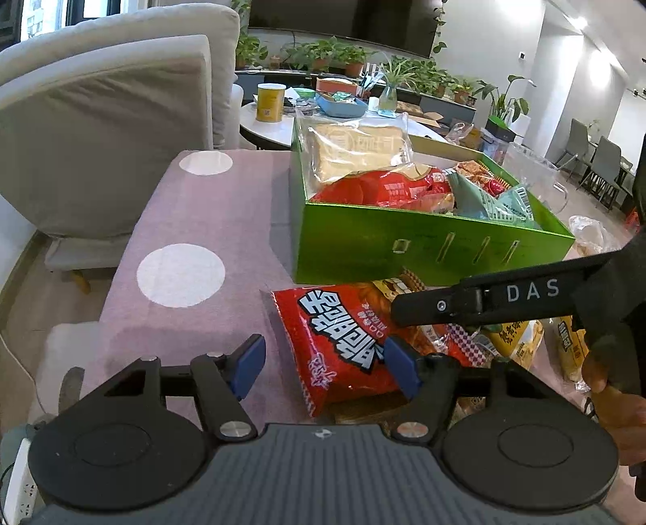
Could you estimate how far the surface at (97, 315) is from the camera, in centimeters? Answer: ~72.1 cm
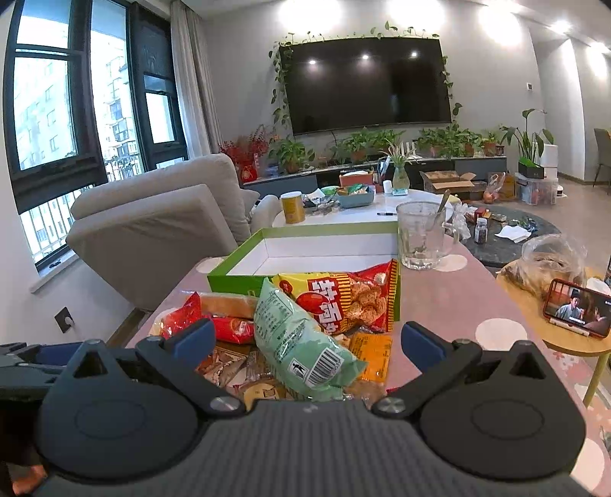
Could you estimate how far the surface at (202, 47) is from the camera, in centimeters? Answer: ~211.0 cm
